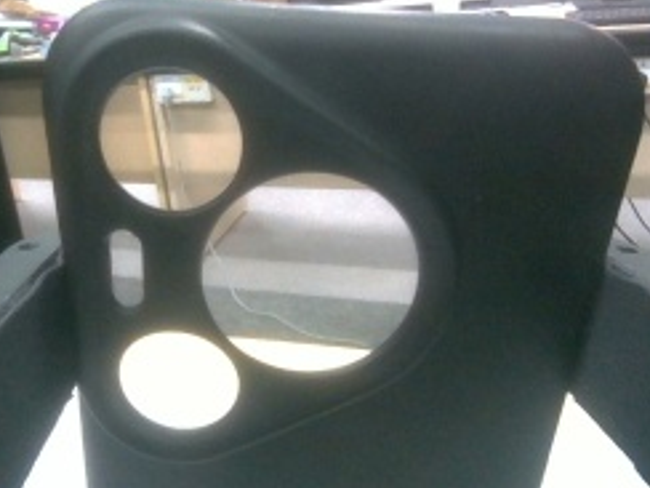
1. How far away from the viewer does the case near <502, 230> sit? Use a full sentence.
The picture puts the case near <502, 230> at a depth of 3.1 inches.
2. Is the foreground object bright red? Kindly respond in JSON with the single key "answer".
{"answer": "no"}
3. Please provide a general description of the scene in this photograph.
A black case resembling a phone case, with several rounded camera cutouts, stands upright in the foreground between dark gripper parts at either side. Through its openings, a pale cable, a grey area and a tan panel are visible. The background appears to be a cluttered indoor workspace.
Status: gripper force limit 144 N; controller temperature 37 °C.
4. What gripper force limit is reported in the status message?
144 N
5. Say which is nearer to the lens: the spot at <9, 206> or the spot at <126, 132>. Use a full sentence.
In the depth comparison of the spot at <9, 206> and the spot at <126, 132>, the closer one is the spot at <9, 206>.
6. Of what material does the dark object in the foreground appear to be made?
It appears to be made of matte plastic or a rubber-like material.
